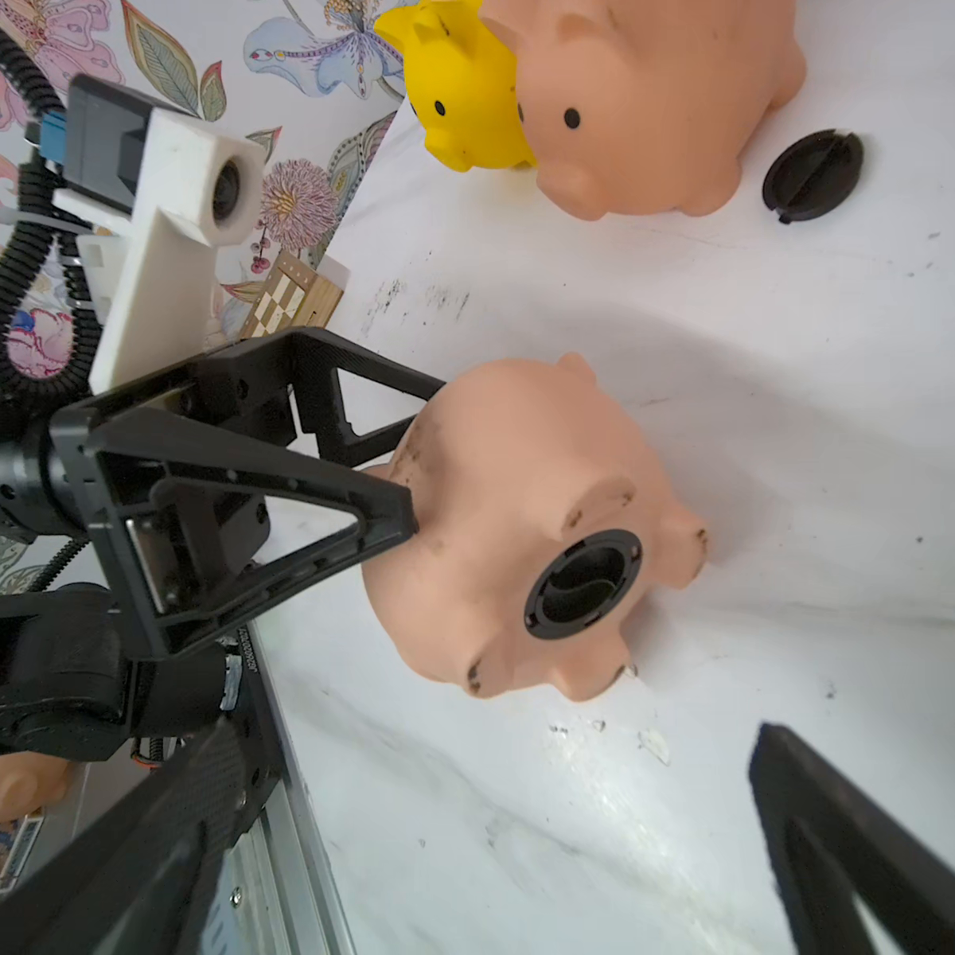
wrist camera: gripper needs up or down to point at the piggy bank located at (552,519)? Up
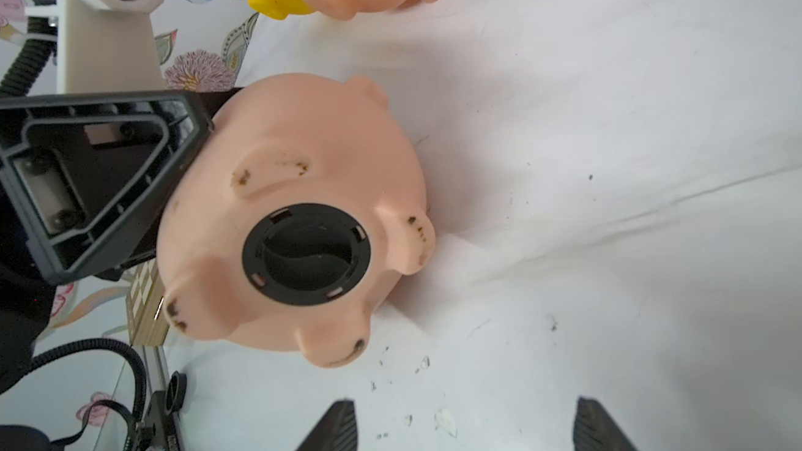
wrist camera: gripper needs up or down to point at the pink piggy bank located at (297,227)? Up
